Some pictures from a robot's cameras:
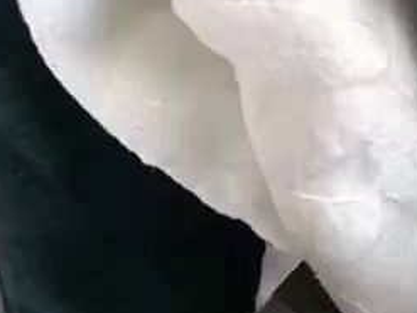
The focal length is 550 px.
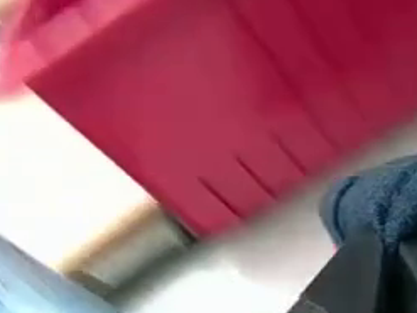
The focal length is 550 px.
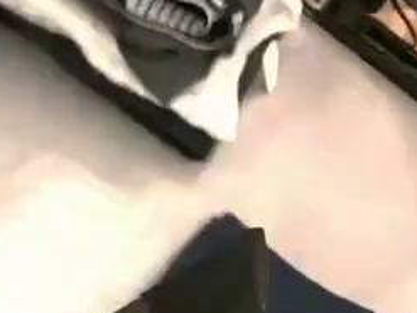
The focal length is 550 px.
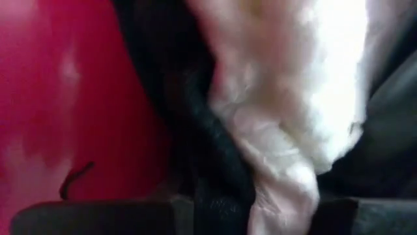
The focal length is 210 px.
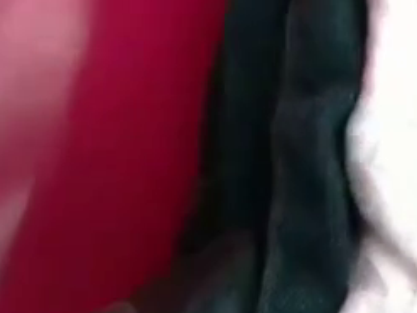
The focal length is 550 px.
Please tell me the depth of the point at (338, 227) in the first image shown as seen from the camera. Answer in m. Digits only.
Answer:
0.073
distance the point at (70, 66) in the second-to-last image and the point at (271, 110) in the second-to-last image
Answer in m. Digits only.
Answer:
0.127
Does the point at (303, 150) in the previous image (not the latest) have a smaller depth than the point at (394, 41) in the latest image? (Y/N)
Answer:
Y
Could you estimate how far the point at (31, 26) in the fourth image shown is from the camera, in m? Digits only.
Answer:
0.115
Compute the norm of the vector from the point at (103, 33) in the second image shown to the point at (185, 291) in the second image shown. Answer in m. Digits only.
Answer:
0.242
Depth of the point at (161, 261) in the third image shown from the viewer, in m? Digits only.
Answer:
0.478
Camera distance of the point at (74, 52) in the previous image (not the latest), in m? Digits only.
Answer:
0.129
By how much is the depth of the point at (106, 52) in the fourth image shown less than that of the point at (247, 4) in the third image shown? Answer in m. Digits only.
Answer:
0.316
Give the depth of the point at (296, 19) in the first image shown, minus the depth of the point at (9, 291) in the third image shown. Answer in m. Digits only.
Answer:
-0.356
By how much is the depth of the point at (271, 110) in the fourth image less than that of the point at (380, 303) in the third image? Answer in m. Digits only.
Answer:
0.462
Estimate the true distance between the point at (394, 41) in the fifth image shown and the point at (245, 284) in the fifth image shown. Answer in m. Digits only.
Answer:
0.049
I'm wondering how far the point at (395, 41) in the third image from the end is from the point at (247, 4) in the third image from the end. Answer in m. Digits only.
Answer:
0.344
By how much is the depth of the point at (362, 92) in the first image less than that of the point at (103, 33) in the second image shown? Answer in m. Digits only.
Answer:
0.273
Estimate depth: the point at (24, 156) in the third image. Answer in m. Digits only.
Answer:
0.484
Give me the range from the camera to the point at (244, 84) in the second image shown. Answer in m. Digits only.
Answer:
0.389
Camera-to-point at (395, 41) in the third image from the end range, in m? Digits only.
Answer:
0.715
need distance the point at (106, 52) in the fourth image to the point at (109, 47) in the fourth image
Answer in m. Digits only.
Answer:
0.003
